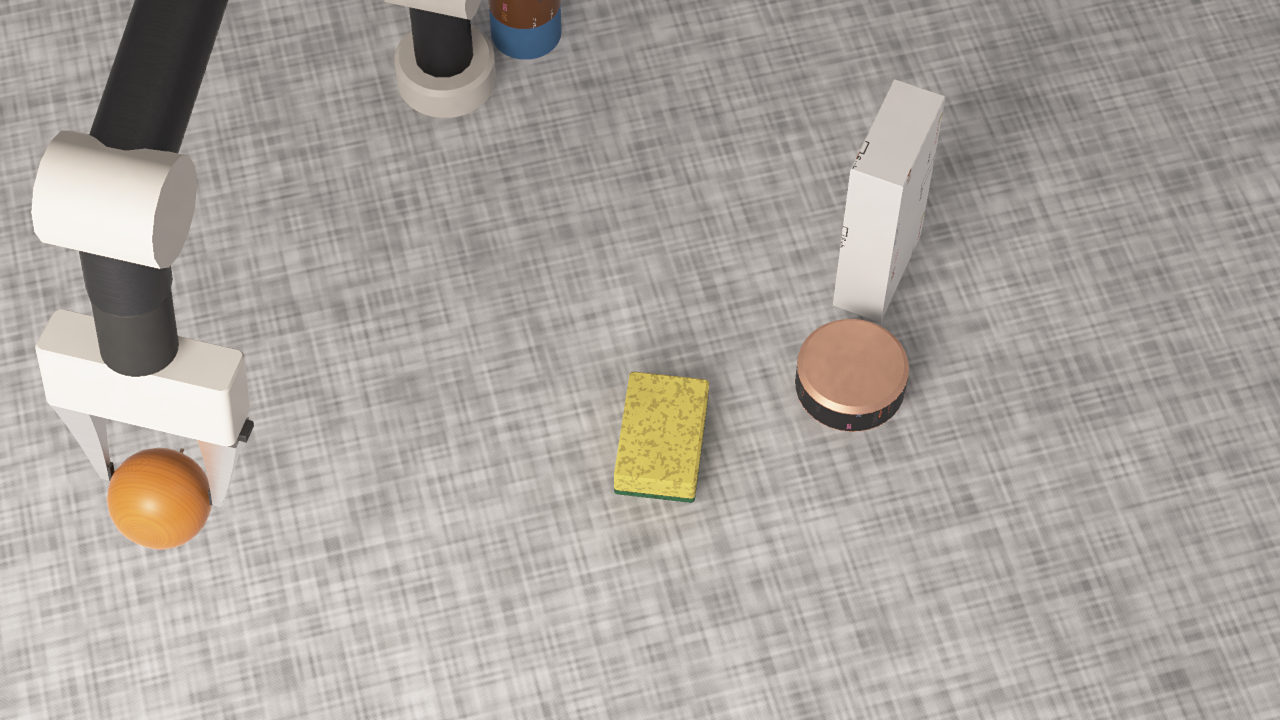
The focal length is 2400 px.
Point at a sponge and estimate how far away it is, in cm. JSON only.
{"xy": [661, 437], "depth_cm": 179.7}
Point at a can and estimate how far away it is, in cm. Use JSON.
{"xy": [851, 375], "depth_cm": 181.8}
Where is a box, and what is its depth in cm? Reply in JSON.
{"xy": [887, 199], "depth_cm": 175.0}
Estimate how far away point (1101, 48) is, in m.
2.030
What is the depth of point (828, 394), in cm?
180.9
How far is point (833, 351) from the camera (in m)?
1.829
